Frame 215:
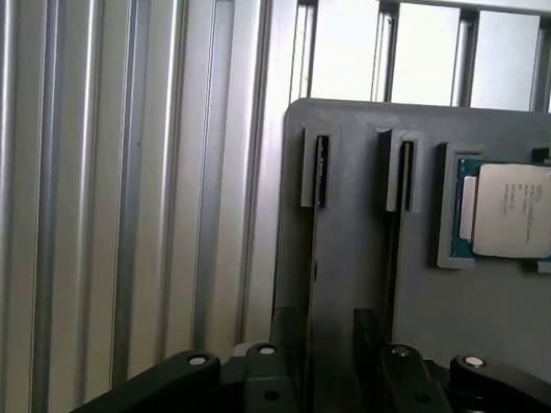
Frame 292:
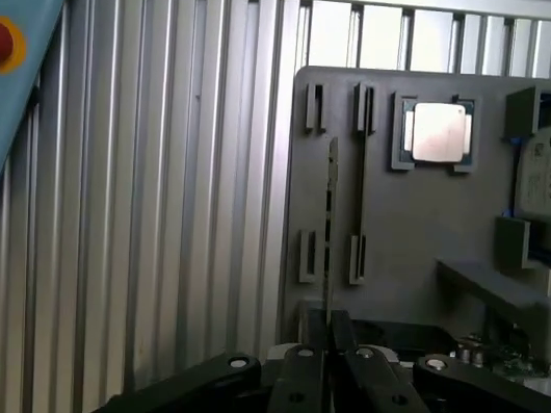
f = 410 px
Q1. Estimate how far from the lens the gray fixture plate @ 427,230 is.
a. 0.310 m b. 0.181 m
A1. a

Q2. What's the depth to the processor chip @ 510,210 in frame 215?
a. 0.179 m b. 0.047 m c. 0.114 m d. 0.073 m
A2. a

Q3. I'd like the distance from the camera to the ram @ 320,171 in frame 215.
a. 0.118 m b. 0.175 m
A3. b

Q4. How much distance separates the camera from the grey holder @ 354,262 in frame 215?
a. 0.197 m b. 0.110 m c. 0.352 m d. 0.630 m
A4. a

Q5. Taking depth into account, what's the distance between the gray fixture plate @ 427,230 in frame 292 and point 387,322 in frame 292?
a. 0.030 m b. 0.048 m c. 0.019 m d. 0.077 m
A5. d

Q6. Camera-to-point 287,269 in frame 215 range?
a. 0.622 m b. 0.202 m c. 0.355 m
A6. b

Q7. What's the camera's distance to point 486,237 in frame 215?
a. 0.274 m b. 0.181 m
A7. b

